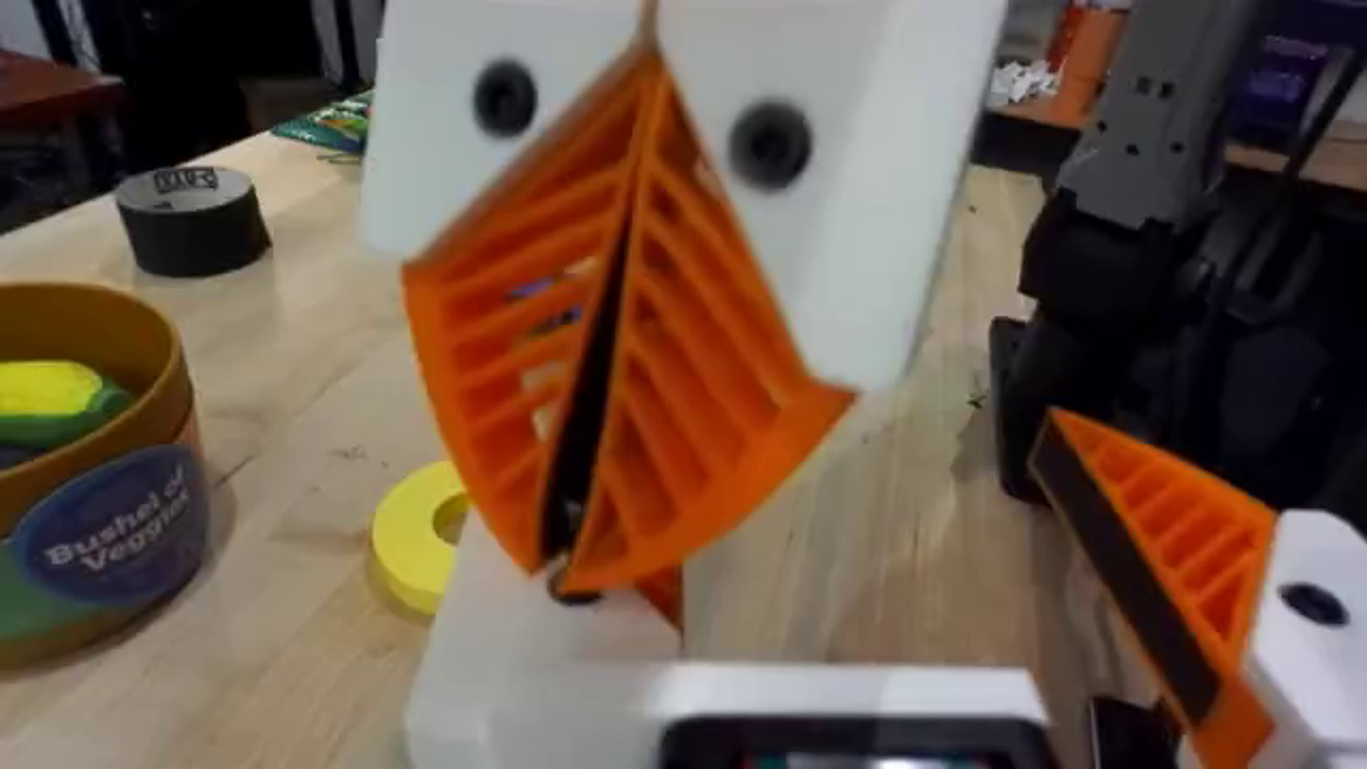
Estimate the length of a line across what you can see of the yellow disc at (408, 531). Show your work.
True size ≈ 3.4 cm
Edge pixels: (372, 524), (443, 539)
Size in the image = √((443 - 372)² + (539 - 524)²) = 73 px
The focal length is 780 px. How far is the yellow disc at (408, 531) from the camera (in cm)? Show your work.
Distance from the camera = focal length × true size / size in the image = 780 × 3.4 / 73 = 36.3 cm
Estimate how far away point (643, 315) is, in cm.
13.7
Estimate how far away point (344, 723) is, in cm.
29.0
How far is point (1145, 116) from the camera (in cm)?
35.0
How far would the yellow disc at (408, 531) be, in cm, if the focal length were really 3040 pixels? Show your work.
Distance from the camera = focal length × true size / size in the image = 3040 × 3.4 / 73 = 141.6 cm
